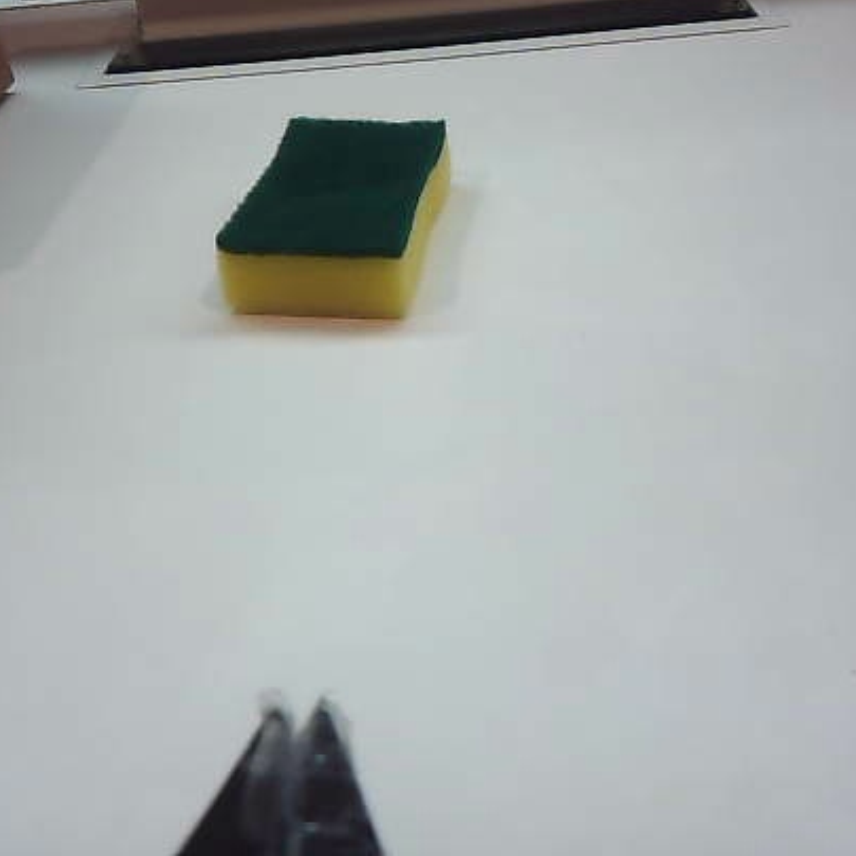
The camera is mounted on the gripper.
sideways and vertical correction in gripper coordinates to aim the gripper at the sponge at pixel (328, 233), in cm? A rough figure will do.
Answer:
left 2, down 6
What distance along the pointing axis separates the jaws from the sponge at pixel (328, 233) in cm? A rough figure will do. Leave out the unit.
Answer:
25
